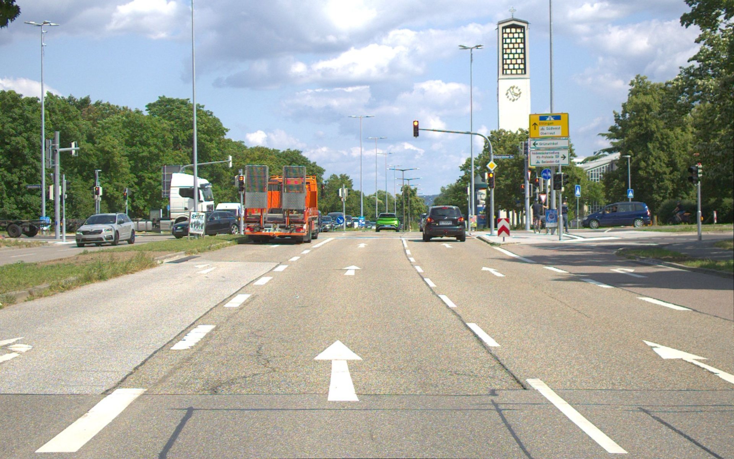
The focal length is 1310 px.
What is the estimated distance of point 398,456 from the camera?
317 inches

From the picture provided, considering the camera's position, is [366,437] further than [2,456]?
Yes

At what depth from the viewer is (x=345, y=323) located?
697 inches

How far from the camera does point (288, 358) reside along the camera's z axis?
534 inches

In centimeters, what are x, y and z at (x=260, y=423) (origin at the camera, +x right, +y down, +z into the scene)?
(-74, 140, 930)

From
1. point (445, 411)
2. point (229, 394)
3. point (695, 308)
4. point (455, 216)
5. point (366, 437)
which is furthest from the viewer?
point (455, 216)

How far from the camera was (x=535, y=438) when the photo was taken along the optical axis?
8829mm

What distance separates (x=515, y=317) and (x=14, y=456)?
1178 centimetres

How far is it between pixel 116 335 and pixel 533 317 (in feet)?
20.9

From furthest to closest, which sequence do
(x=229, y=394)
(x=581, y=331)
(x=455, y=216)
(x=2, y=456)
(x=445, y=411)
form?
(x=455, y=216) > (x=581, y=331) > (x=229, y=394) > (x=445, y=411) > (x=2, y=456)

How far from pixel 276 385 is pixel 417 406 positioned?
1.75m

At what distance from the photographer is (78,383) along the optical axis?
1154cm

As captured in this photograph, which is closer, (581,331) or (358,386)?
(358,386)

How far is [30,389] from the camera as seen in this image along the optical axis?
11.1 meters

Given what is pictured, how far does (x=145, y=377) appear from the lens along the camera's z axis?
473 inches

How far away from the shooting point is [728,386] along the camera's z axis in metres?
11.7

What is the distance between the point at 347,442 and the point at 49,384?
3848 mm

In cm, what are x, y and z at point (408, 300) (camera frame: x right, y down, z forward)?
(74, 128, 2228)

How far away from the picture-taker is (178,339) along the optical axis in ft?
50.3

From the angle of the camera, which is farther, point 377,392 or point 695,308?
point 695,308

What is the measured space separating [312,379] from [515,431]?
3164mm

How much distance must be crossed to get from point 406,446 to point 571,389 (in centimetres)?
321

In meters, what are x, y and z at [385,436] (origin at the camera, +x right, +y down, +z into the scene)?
(0.14, 1.42, 8.82)
